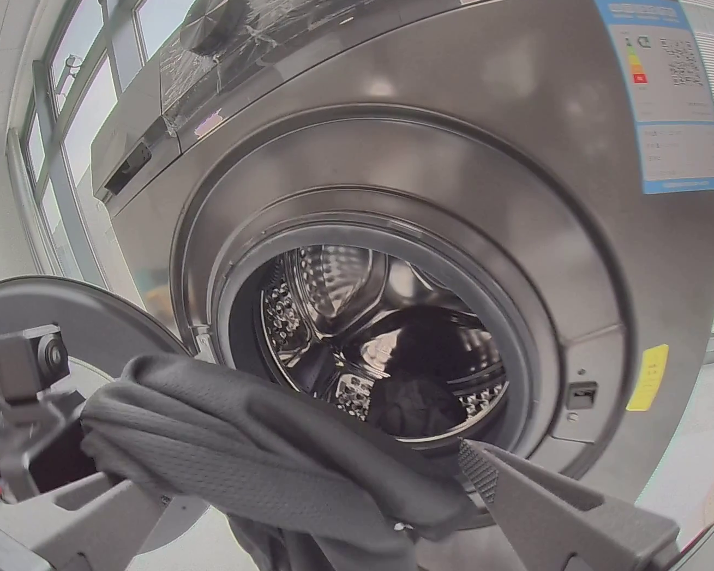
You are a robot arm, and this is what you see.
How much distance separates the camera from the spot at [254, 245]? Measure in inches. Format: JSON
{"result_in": 9.0}
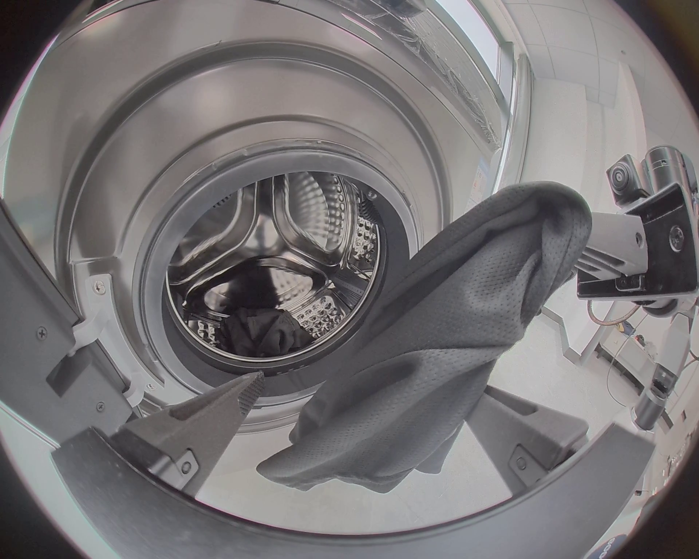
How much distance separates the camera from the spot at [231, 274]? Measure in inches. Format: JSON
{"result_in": 16.2}
